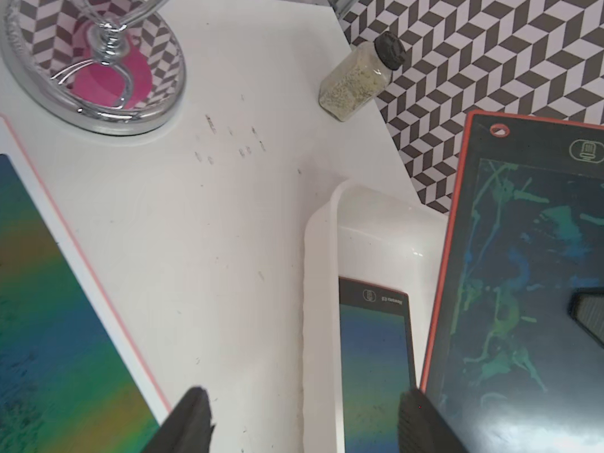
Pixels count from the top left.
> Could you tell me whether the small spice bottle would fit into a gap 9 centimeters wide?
yes
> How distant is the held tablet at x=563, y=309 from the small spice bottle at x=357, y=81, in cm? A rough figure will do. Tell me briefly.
Roughly 34 centimeters.
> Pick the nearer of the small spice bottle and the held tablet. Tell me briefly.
The held tablet is closer.
